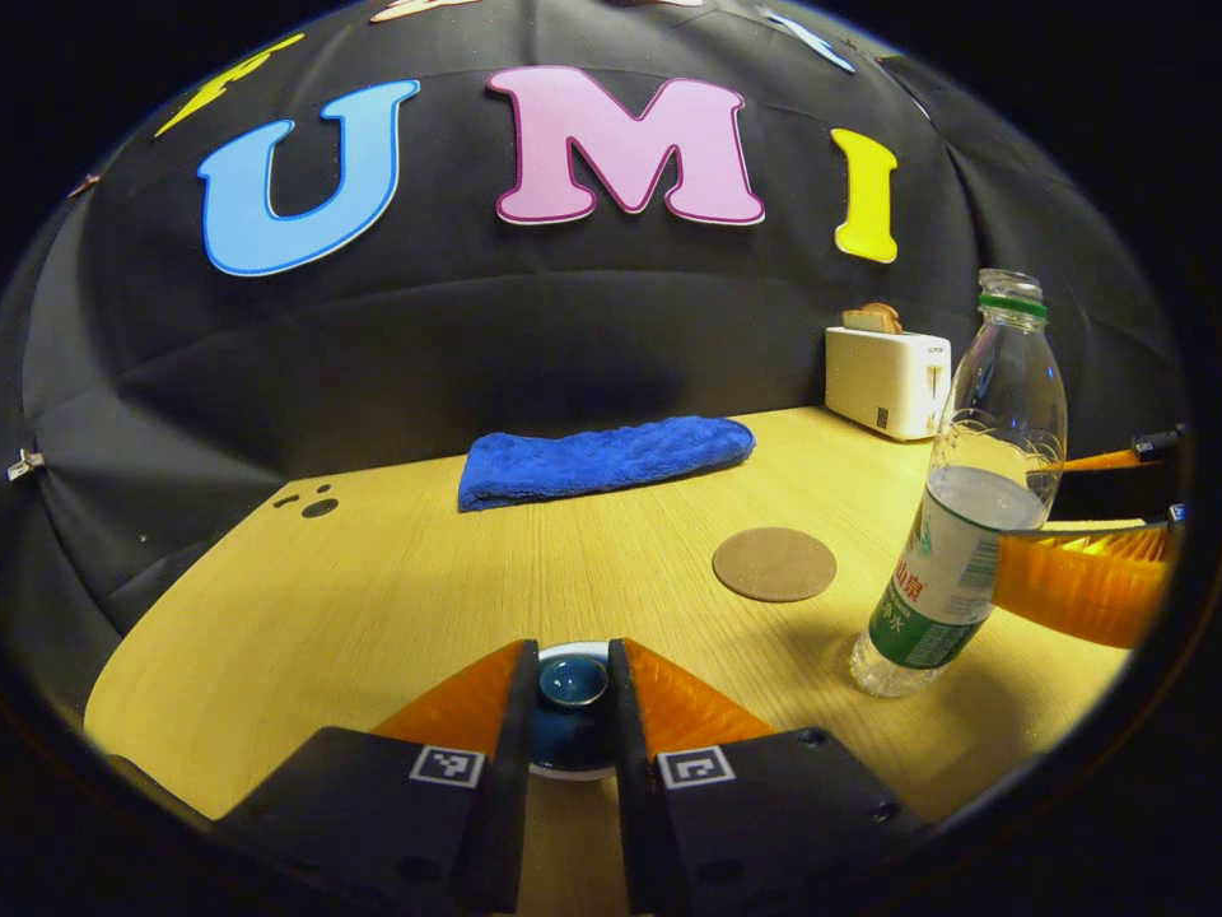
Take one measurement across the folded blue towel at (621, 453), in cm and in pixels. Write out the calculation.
Real size ≈ 34.4 cm
Edges: (462, 475), (753, 435)
Size in pixels = sqrt((753 - 462)^2 + (475 - 435)^2) = 294 px
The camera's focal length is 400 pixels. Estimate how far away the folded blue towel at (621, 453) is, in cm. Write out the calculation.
Depth = focal length * real size / size in pixels = 400 * 34.4 / 294 = 46.8 cm
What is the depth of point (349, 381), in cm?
48.3
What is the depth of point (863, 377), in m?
0.450
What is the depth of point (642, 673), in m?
0.109
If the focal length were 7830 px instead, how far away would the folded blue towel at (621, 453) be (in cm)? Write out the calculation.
Depth = focal length * real size / size in pixels = 7830 * 34.4 / 294 = 916.2 cm
